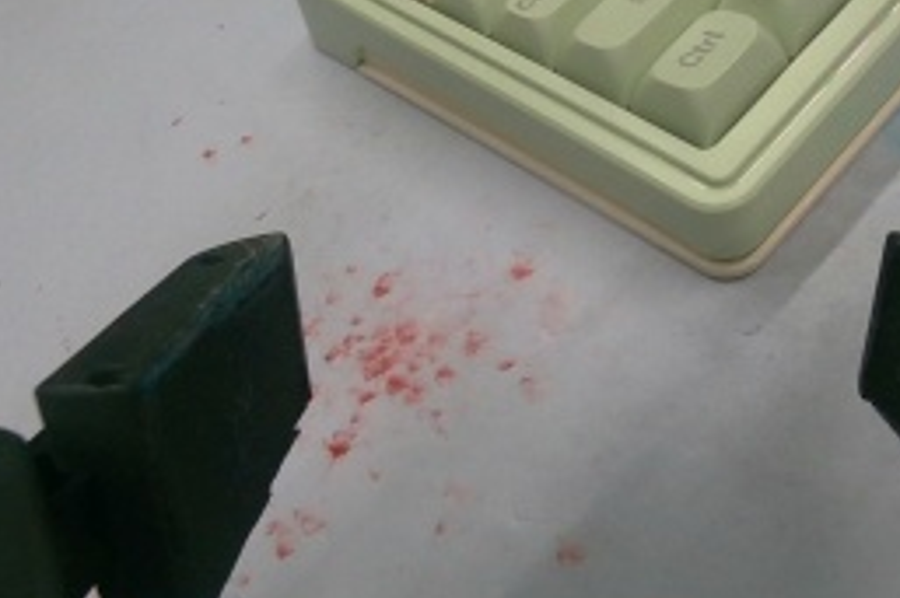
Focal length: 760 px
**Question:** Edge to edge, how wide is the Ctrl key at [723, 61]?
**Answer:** 2.2 cm

